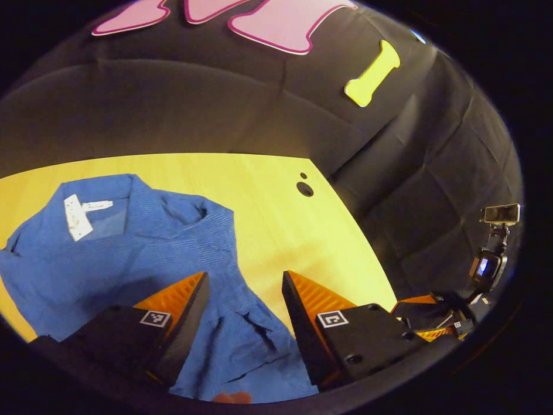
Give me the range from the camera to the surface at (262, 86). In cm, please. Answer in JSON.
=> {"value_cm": 27.2}
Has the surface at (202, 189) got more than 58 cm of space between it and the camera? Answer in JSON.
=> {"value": false}
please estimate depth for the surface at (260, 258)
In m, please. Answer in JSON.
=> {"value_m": 0.318}
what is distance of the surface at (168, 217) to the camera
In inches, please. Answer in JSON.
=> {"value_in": 10.5}
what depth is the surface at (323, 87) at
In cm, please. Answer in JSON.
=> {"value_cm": 32.2}
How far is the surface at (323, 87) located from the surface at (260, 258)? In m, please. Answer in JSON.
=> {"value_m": 0.421}
